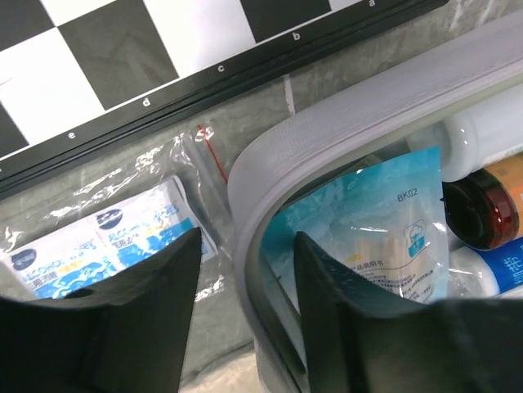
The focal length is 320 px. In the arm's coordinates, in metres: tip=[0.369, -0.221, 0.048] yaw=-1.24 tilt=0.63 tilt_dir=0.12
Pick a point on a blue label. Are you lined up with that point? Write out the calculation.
Blue label: pixel (503, 259)
Where the gripper would land if it went straight down: (247, 236)
Error right in the image: about 0.139 m
Error up in the image: about -0.019 m
Image right, in the arm's axes = (cos(yaw), sin(yaw)) = (cos(-1.24), sin(-1.24)) = (0.325, -0.946)
Image up, in the arm's axes = (-sin(yaw), cos(yaw)) = (0.946, 0.325)
Move = error right * image right + error up * image up = 0.139 * (0.325, -0.946) + (-0.019) * (0.946, 0.325) = (0.027, -0.138) m
New position = tip + move = (0.369, -0.221) + (0.027, -0.138) = (0.396, -0.359) m
Length of the move = sqrt(0.027^2 + (-0.138)^2) = 0.141 m
Lined up (within 0.02 m)? 0.141 >= 0.02, so no
